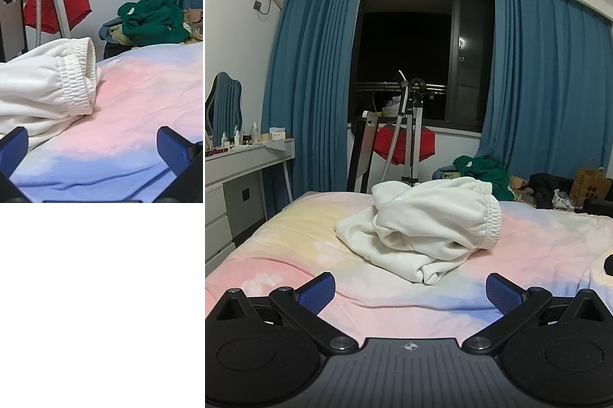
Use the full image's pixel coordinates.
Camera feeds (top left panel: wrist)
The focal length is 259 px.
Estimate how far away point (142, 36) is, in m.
1.395
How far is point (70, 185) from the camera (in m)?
0.340
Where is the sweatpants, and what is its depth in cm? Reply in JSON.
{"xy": [25, 93], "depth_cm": 43.7}
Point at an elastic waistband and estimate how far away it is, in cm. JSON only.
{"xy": [78, 80], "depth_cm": 46.9}
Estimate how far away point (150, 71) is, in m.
0.618
